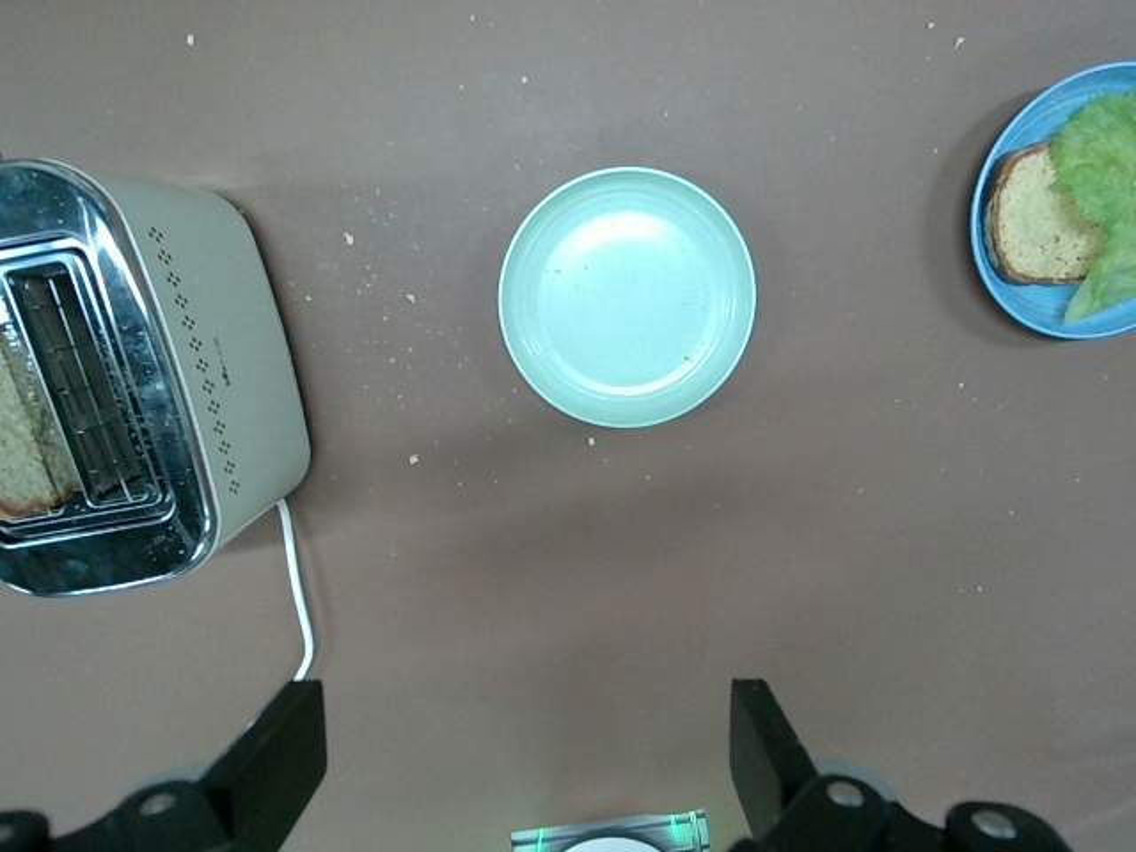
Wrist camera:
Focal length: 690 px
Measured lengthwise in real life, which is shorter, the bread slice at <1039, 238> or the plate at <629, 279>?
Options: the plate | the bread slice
the bread slice

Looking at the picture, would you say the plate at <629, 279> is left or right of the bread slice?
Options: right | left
left

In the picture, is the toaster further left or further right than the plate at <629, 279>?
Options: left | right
left

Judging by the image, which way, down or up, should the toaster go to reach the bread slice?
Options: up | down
up

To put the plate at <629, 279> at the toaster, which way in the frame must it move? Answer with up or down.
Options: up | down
down

